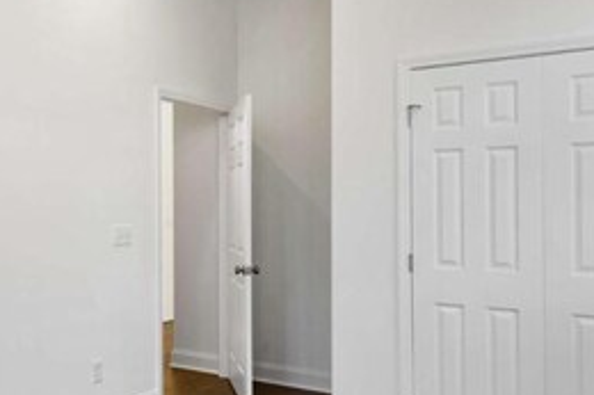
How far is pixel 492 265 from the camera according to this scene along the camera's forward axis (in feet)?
11.8

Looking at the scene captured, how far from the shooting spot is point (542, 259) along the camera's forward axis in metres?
3.50

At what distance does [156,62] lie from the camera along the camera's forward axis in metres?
4.55

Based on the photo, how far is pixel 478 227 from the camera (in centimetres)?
364

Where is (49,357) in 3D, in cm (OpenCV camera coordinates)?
(-139, 89, 365)

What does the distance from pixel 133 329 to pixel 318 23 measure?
263cm

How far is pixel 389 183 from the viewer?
3.84 m

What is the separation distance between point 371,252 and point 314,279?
1.43m

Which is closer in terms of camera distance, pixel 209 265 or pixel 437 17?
pixel 437 17

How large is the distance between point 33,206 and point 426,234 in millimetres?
2114

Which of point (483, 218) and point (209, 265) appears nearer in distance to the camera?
point (483, 218)

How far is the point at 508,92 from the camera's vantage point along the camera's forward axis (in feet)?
11.7

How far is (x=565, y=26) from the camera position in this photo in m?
3.46

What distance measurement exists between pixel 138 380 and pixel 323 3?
3.01 metres

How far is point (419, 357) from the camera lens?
377cm

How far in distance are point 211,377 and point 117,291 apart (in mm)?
1545

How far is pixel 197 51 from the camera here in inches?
196

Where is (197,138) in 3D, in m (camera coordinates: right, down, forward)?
(-0.85, -0.49, 5.59)

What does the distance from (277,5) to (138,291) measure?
2476 mm

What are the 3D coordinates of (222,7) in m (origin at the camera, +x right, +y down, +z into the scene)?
(-0.60, -1.48, 5.30)
